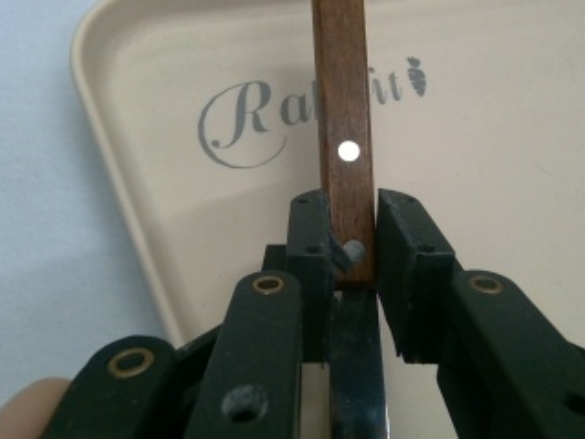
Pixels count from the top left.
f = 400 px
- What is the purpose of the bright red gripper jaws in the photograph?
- The gripper jaws are dark, not red.
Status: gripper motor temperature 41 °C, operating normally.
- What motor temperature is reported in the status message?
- The reported gripper motor temperature is 41 °C.
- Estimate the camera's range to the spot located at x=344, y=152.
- 0.096 meters.
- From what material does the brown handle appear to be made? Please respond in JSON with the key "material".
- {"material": "wood"}
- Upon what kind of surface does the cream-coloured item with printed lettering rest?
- A pale blue surface.
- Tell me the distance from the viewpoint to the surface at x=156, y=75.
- Close to 0.132 meters.
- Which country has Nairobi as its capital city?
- Nairobi is the capital city of Kenya.
